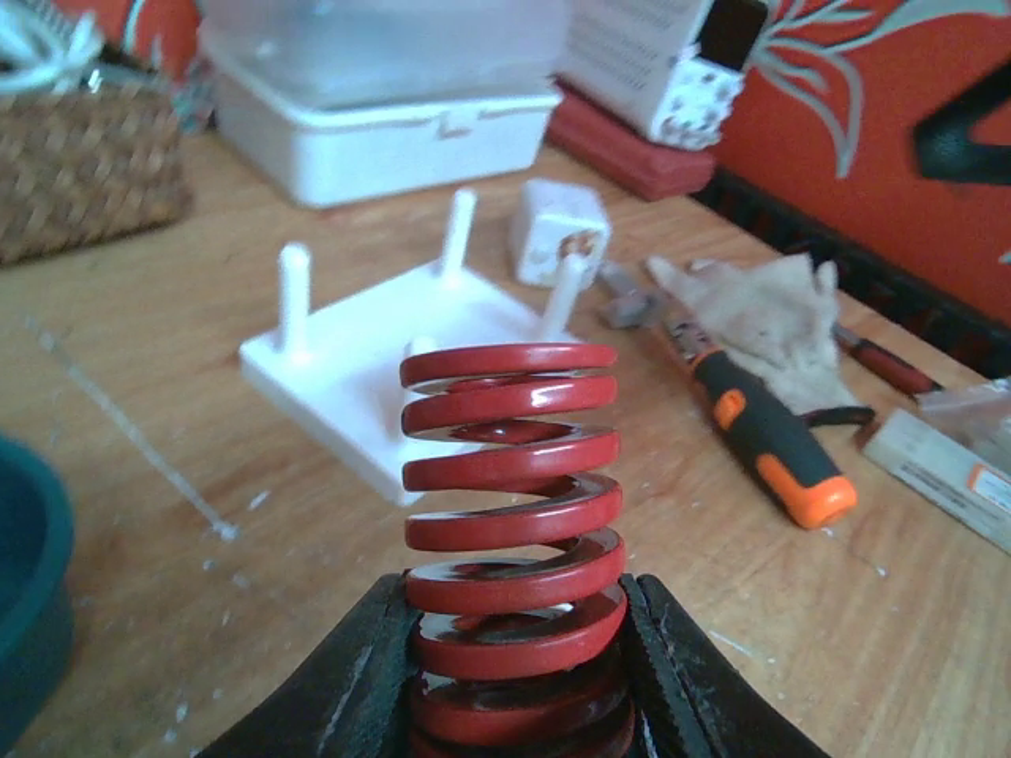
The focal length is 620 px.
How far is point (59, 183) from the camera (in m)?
0.314
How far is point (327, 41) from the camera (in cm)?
37.9
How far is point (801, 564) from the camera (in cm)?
31.0
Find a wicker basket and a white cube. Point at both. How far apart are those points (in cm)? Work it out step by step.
Wicker basket: at (89, 158), depth: about 31.9 cm
White cube: at (559, 220), depth: about 40.7 cm
Gap across the image: about 25.3 cm
Depth gap = 40.7 - 31.9 = 8.8 cm
Straight-line distance = sqrt(gap across the image^2 + depth gap^2) = sqrt(25.3^2 + 8.8^2) = 26.8 cm
